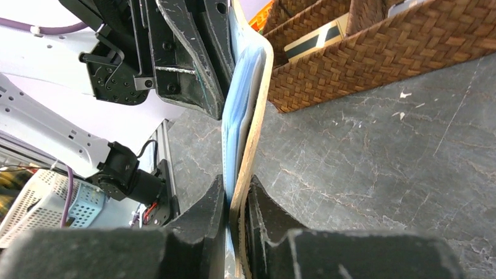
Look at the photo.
In this image, the brown woven wicker basket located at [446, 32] sits on the gripper's right.
The brown woven wicker basket is at a depth of 9 inches.
